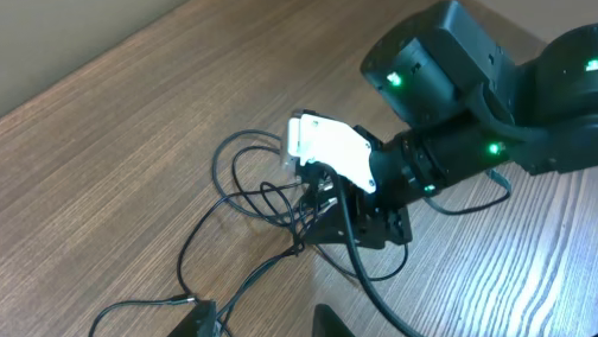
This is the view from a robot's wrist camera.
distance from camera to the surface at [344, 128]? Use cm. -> 33.2 cm.
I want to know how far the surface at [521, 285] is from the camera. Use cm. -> 49.0 cm.
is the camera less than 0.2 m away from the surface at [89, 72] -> Nope.
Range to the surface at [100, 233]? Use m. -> 0.380 m.
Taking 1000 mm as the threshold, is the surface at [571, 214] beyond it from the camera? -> Nope.
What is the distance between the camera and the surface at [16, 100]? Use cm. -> 43.3 cm.
